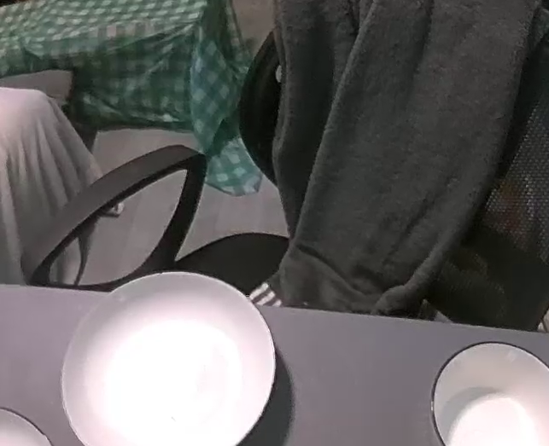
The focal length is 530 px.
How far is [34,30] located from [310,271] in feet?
4.49

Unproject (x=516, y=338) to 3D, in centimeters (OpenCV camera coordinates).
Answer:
(21.2, 9.5, 41.8)

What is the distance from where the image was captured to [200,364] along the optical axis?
0.40m

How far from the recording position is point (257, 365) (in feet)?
1.26

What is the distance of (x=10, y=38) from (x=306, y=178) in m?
1.39

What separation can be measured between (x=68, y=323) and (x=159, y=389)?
119mm

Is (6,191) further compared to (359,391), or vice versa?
(6,191)

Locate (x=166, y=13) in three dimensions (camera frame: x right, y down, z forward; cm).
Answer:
(-32.1, -64.5, 148.5)

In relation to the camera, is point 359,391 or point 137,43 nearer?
point 359,391

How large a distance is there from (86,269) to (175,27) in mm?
718

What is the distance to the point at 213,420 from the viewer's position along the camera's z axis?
0.37 meters

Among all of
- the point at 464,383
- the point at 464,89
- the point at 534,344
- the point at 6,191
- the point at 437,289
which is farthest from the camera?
the point at 6,191

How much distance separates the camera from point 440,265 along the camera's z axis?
562 millimetres

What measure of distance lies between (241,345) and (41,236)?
1.120 ft

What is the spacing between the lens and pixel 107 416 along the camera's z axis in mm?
374

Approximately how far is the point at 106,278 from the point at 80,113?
62.5 centimetres

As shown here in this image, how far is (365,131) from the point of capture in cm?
56.3

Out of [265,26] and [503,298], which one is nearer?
[503,298]

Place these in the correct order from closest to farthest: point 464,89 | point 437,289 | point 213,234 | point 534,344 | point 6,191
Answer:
point 534,344
point 464,89
point 437,289
point 6,191
point 213,234

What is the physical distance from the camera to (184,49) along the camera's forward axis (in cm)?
146.4

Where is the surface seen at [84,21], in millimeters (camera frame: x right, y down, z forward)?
(-593, -660, 1513)

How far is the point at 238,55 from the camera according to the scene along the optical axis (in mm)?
1738

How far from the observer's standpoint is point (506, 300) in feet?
1.68
